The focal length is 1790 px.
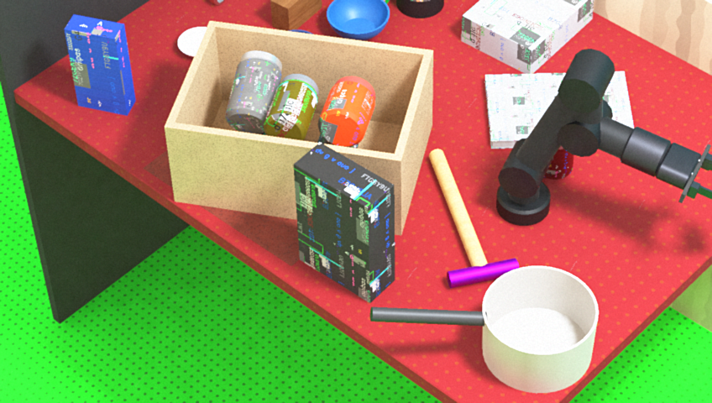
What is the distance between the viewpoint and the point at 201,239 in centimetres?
374.0

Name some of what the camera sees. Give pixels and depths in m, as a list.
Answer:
- jar [292, 107]: 2.851 m
- box [100, 65]: 3.017 m

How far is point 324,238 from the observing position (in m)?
2.761

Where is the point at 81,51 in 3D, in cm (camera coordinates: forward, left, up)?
(300.8, 46.1, 25.1)

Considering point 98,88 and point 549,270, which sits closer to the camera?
point 549,270

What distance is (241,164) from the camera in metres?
2.847

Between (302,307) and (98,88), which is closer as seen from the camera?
(98,88)

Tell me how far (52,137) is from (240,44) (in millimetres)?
480

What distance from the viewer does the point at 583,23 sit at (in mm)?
3213

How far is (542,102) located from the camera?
10.049ft

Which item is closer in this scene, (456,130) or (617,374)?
(456,130)

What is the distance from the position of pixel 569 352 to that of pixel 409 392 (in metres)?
0.892

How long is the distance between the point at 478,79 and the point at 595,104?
51.4 cm

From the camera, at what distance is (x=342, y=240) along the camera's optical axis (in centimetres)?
272.9

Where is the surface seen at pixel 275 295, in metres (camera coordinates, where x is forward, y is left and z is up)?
(3.631, 0.162, -0.189)

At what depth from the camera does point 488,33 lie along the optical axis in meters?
3.141

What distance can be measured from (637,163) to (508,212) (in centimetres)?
25.8

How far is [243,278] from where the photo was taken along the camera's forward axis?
3.664 meters
